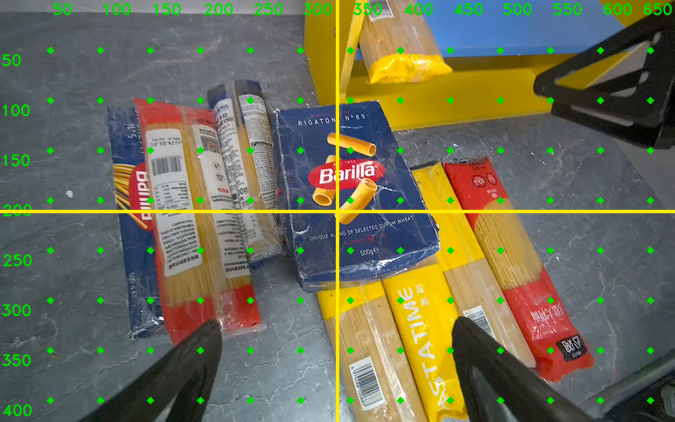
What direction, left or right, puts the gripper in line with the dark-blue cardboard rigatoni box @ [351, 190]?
That's right.
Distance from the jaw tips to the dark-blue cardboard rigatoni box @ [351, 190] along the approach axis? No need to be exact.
That'd be 17 centimetres.
